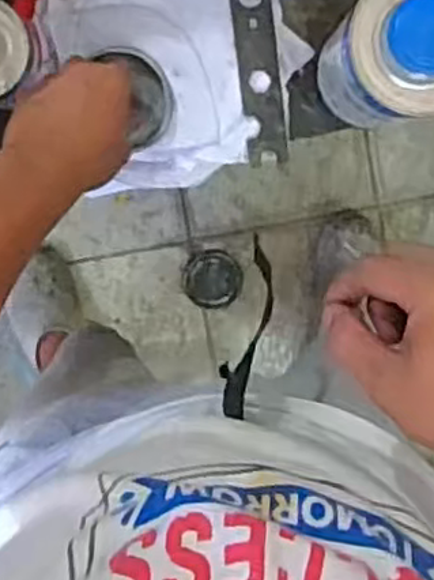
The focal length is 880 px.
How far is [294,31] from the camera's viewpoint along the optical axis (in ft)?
2.26

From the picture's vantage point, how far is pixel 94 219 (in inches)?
56.06

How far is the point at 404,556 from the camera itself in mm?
388

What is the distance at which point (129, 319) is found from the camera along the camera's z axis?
145.7cm

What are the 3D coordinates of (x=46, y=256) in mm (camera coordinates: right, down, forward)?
(-274, -54, 1419)

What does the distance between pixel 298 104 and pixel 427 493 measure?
0.31 meters

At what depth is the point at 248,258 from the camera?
1442mm

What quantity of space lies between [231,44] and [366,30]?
198 mm

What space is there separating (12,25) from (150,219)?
813mm

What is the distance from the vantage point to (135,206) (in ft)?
4.69

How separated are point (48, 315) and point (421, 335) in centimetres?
108.6

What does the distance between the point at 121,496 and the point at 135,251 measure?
105.2 cm

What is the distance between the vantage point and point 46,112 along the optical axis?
56.3cm

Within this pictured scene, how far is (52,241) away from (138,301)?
0.17 metres

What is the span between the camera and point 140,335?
146.3 cm

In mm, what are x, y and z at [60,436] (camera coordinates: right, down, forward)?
(-108, 101, 612)

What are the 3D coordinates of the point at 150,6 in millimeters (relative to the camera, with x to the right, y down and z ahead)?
(-50, -214, 664)

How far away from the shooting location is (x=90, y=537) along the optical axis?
0.39m
